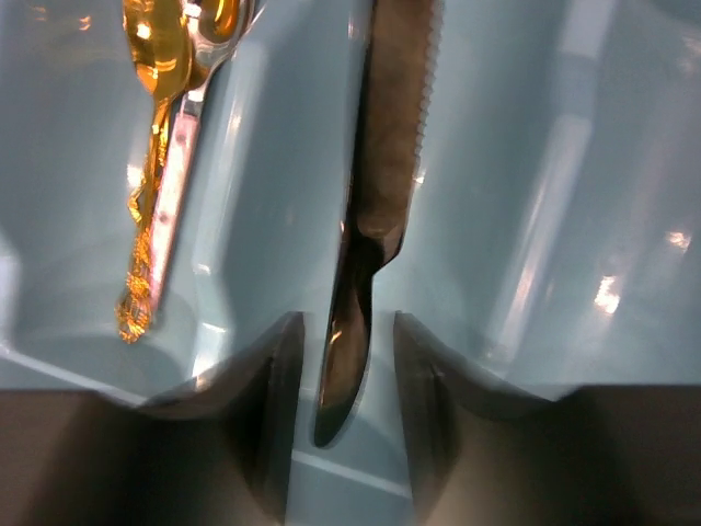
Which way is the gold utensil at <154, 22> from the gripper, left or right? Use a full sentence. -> To bring the tool in line with the gold utensil at <154, 22>, nudge it left.
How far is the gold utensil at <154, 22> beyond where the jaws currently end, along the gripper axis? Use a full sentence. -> Only counting the approach direction, the gold utensil at <154, 22> is forward of the fingertip plane by 0.148 m.
